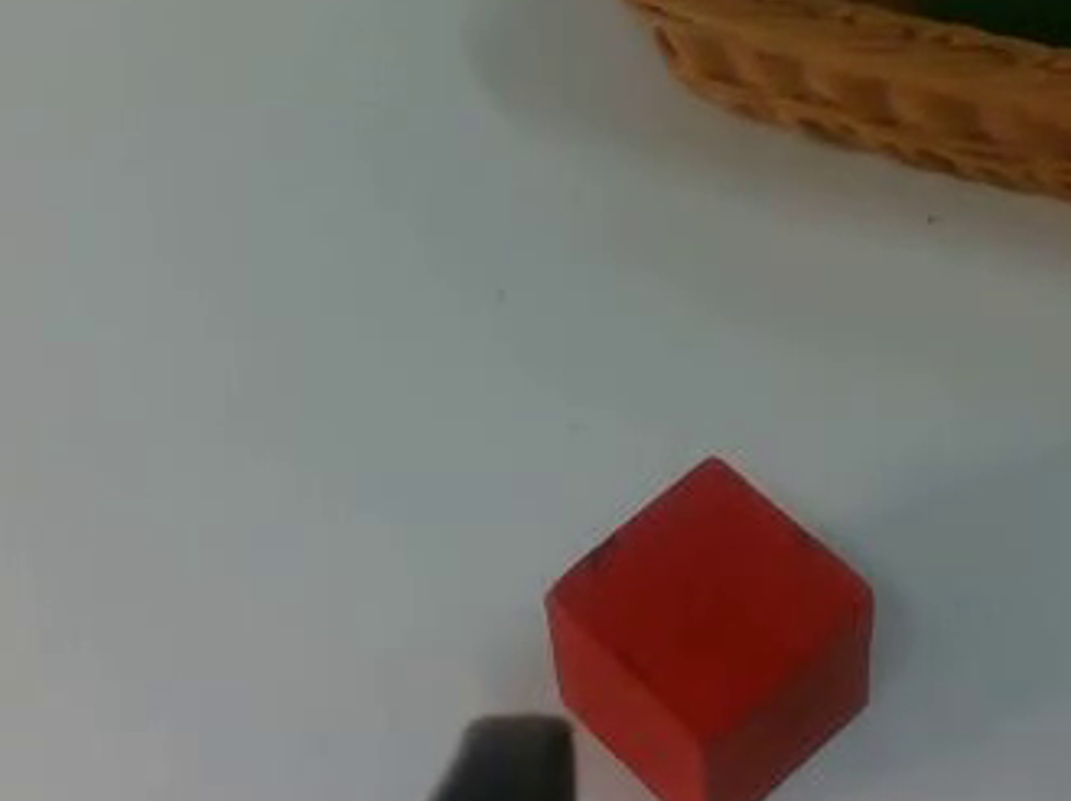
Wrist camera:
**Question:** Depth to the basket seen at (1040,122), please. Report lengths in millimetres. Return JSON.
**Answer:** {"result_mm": 499}

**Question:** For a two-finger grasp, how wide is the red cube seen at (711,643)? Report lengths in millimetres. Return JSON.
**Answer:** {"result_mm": 64}

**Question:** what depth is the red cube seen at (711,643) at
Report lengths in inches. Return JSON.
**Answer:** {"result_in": 15.6}

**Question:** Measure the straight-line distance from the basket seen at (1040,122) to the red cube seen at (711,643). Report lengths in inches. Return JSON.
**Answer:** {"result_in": 6.9}

